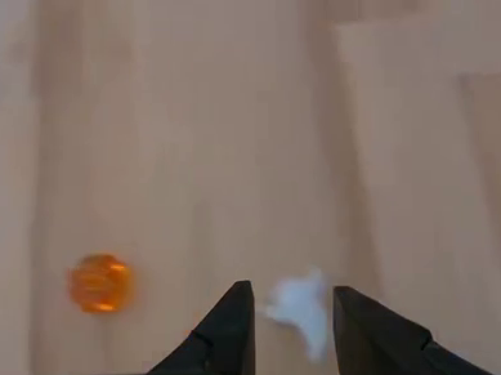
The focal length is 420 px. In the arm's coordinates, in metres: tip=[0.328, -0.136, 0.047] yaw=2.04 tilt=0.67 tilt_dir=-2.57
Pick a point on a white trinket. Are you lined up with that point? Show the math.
White trinket: at (296, 309)
Spot straight below the gripper: (315, 327)
Error right in the picture: about -0.007 m
Error up in the picture: about 0.007 m
Picture right, in the arm's axes = (cos(yaw), sin(yaw)) = (cos(2.04), sin(2.04)) = (-0.452, 0.892)
Picture up, in the arm's axes = (-sin(yaw), cos(yaw)) = (-0.892, -0.452)
Move = error right * picture right + error up * picture up = -0.007 * (-0.452, 0.892) + 0.007 * (-0.892, -0.452) = (-0.003, -0.009) m
Goal = tip + move = (0.328, -0.136) + (-0.003, -0.009) = (0.325, -0.145) m
Length of the move = sqrt((-0.003)^2 + (-0.009)^2) = 0.009 m
Lined up (within 0.02 m)? 0.009 < 0.02, so yes
